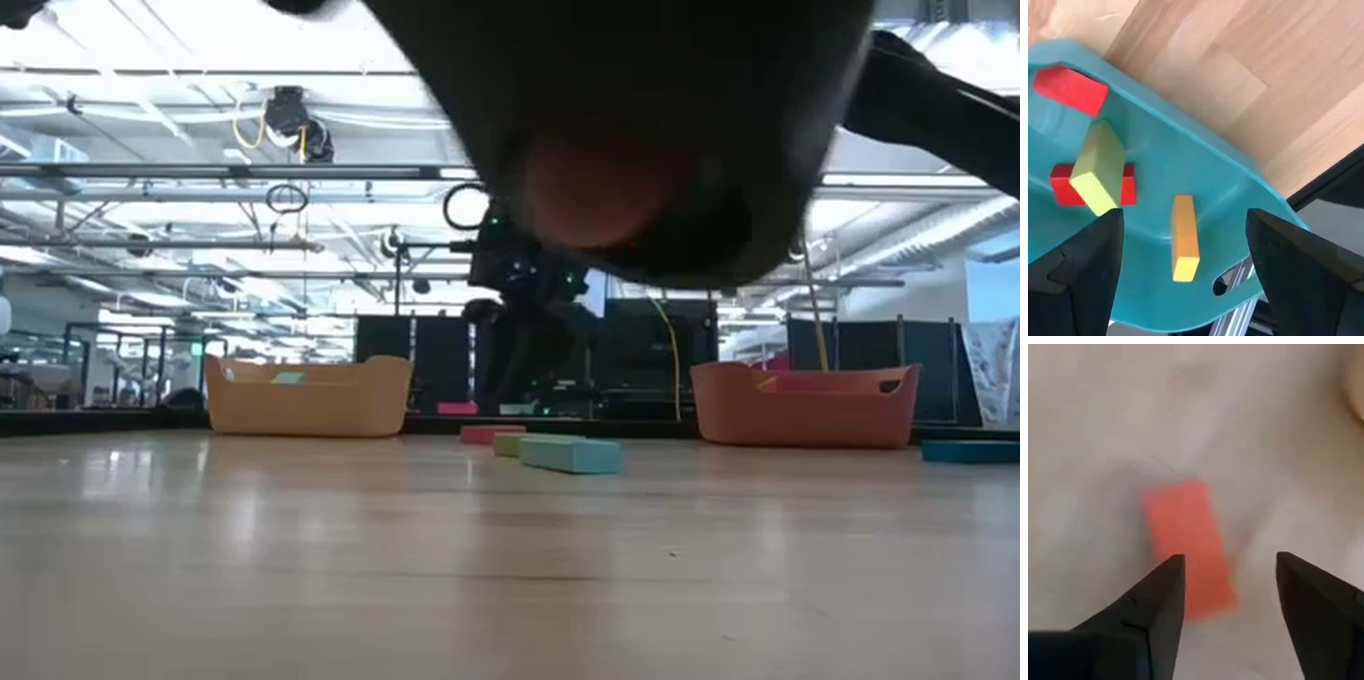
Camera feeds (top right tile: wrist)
In this picture, how far from the camera is pixel (x=1042, y=226)?
21.4 cm
In terms of distance to the camera, which is greater: pixel (x=1063, y=41) or pixel (x=1041, y=71)?
pixel (x=1063, y=41)
camera to pixel (x=1125, y=183) distance pls
21.7 cm
How far off is pixel (x=1028, y=163) from pixel (x=1041, y=71)?
11.9 cm
